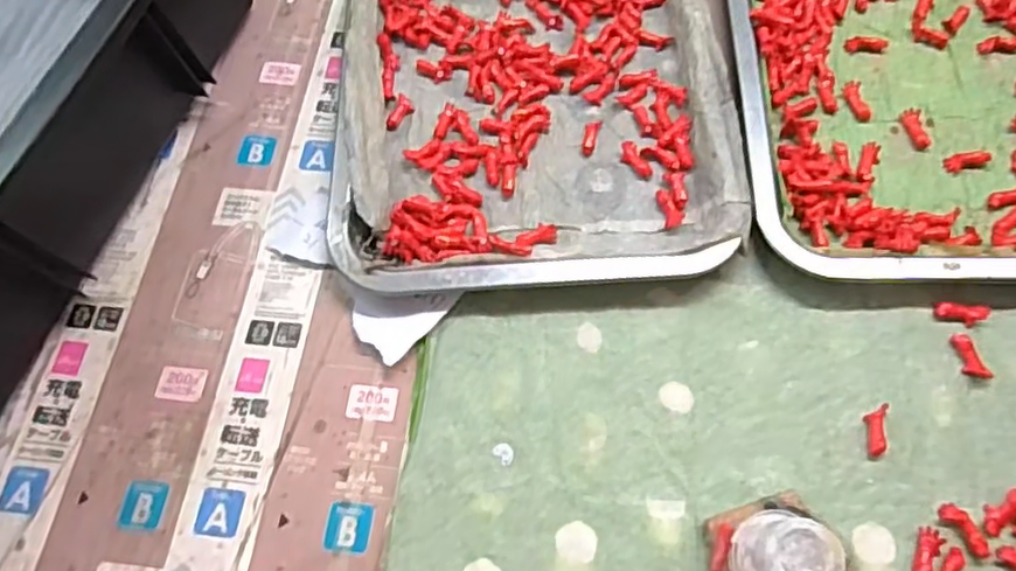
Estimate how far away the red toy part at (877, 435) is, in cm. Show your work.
Opposite edges: (878, 406), (877, 459)
Physical span ≈ 2.4 cm
Span in pixels = √((878 - 877)² + (459 - 406)²) = 53 px
Focal length ≈ 730 px
Distance from the camera = focal length · physical span / span in pixels = 730 · 2.4 / 53 = 33.1 cm
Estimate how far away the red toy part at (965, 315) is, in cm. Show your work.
Opposite edges: (932, 310), (988, 317)
Physical span ≈ 2.7 cm
Span in pixels = √((988 - 932)² + (317 - 310)²) = 56 px
Distance from the camera = focal length · physical span / span in pixels = 730 · 2.7 / 56 = 35.2 cm
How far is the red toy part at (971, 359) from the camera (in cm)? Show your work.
Opposite edges: (954, 333), (982, 380)
Physical span ≈ 2.6 cm
Span in pixels = √((982 - 954)² + (380 - 333)²) = 55 px
Distance from the camera = focal length · physical span / span in pixels = 730 · 2.6 / 55 = 34.5 cm
